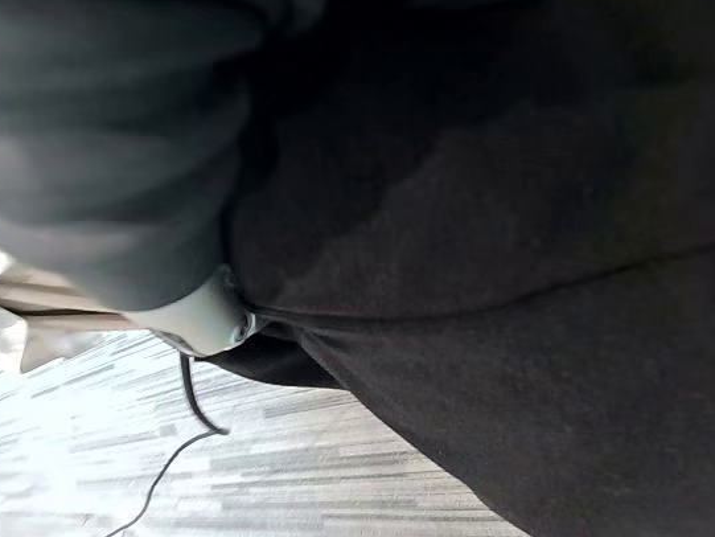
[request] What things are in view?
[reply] Dark fabric, a grey rounded shape with a pale band, a thin cable, a streaked floor
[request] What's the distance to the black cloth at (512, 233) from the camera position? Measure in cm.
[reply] Close to 9.4 centimeters.
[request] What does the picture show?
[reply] A close-up, dim view of dark fabric and a grey rounded shape with a pale band, above a light streaked wood-look floor with a thin dark cable on it.
